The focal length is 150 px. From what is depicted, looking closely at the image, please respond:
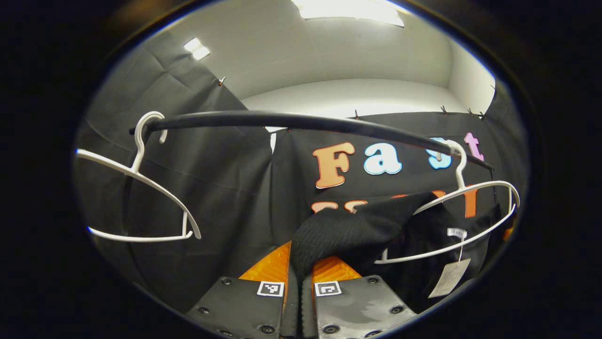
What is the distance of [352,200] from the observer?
0.73 meters

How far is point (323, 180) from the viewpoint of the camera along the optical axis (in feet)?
2.85

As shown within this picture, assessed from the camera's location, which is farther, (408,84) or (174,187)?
(408,84)

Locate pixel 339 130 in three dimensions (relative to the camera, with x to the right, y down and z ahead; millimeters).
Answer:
(41, -48, 146)

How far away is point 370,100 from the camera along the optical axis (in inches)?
59.20

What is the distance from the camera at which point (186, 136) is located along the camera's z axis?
48.2cm

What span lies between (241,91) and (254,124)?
7.886ft

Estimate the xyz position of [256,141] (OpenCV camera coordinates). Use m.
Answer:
(-0.305, -0.238, 0.985)

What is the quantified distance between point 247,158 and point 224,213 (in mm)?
402

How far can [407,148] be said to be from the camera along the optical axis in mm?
700

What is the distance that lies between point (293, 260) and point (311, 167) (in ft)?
2.82

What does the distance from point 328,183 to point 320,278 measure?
0.78 metres

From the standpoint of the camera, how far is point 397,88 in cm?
147.0

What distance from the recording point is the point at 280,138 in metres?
1.17

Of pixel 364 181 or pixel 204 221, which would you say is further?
pixel 364 181

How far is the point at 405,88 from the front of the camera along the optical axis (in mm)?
1418

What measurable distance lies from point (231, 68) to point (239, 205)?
2.03 m

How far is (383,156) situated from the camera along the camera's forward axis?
2.454 feet

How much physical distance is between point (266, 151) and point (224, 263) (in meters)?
0.88

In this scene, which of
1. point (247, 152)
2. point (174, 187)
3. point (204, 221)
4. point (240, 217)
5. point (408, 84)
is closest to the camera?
point (174, 187)

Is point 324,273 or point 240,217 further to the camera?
point 240,217

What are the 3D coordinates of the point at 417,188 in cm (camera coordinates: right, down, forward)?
(59.9, 9.9, 58.9)

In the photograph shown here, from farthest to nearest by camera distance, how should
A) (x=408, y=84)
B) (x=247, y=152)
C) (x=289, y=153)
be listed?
(x=408, y=84) > (x=289, y=153) > (x=247, y=152)
